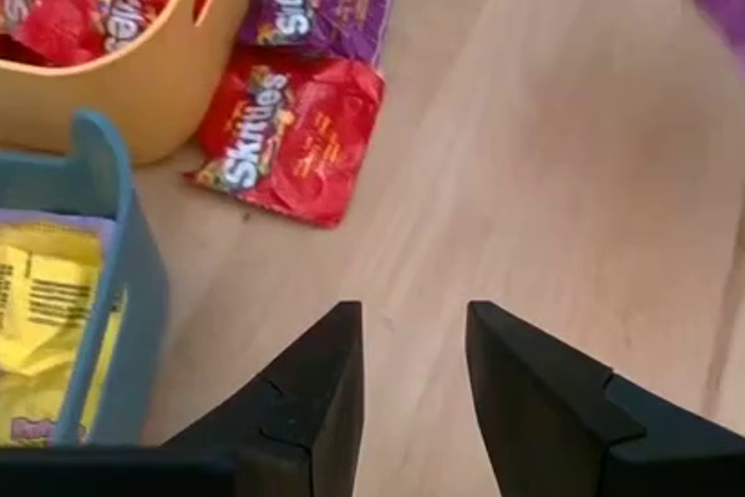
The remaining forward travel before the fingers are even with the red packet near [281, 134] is 15.2 cm.
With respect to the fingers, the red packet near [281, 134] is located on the left.
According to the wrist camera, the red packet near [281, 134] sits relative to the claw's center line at 0.9 cm up.
